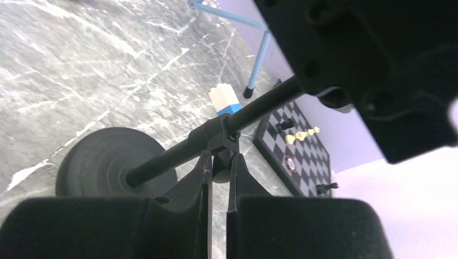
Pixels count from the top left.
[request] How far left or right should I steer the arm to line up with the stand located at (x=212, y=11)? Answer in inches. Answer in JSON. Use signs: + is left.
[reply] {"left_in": 1.3}
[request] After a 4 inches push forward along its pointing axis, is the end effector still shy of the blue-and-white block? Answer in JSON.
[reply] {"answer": true}
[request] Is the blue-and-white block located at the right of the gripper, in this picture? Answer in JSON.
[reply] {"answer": false}
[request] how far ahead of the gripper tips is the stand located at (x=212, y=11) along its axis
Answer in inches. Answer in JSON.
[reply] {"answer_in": 13.4}
